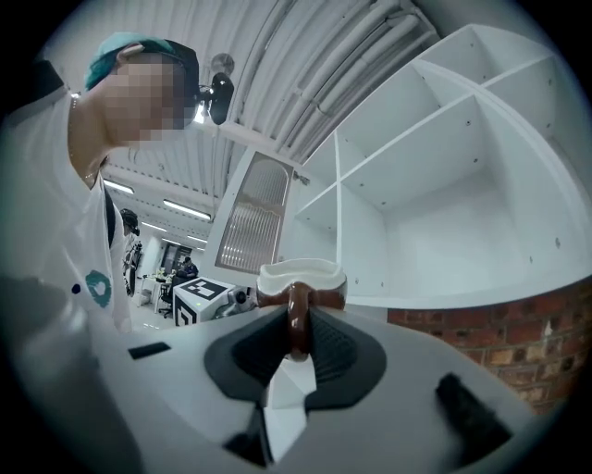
[request] what depth is the spot at pixel column 227, row 175 at
Reply in plain English.
[reply] The camera is 245.0 cm from the spot at pixel column 227, row 175.
[request] Looking at this photo, is the spot at pixel column 369, row 310 farther from the camera than the spot at pixel column 205, row 207?
[reply] nope
[request] Does the spot at pixel column 277, row 244 lie farther from the camera than the spot at pixel column 340, row 106?
[reply] nope
